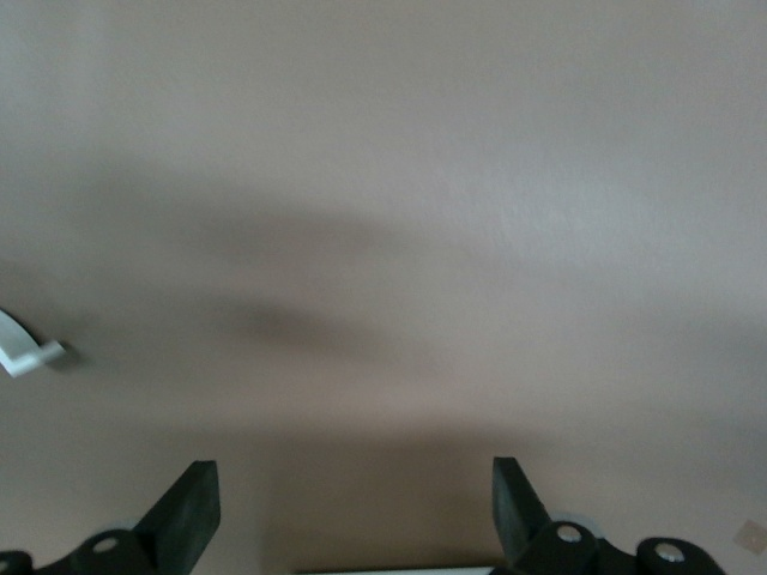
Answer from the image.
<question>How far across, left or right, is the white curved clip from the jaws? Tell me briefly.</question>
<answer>Estimate: 246 millimetres left.</answer>
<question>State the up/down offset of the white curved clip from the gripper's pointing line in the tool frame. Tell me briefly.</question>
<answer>That's 5 millimetres up, gripper frame.</answer>
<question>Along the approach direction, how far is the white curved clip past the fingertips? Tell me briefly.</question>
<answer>Roughly 160 millimetres.</answer>
